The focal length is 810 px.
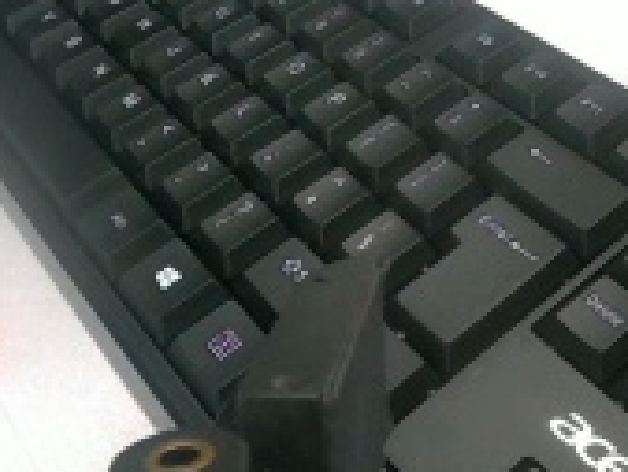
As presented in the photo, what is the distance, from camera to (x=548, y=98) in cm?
18.9

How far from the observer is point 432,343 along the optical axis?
0.507 ft

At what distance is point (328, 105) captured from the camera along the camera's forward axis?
0.671 feet

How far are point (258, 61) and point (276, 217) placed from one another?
0.192ft

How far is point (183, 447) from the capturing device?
0.242ft

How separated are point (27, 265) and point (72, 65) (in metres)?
0.059

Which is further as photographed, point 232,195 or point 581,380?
point 232,195

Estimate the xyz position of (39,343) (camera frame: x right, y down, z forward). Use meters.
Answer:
(-0.063, 0.026, 0.205)

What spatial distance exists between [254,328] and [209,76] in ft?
0.277

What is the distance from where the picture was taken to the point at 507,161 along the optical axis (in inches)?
6.99

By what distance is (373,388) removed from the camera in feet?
0.299

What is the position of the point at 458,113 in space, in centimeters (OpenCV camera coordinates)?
(3.5, -2.9, 19.1)

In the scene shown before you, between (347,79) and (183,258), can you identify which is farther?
(347,79)

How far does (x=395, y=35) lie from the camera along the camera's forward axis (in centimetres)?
22.5

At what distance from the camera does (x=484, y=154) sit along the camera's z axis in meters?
0.185

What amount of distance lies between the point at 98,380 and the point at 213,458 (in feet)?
0.422

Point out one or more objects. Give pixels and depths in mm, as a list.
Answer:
- keyboard (247,91): 218 mm
- logo (607,455): 133 mm

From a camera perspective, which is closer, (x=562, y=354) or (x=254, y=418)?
(x=254, y=418)
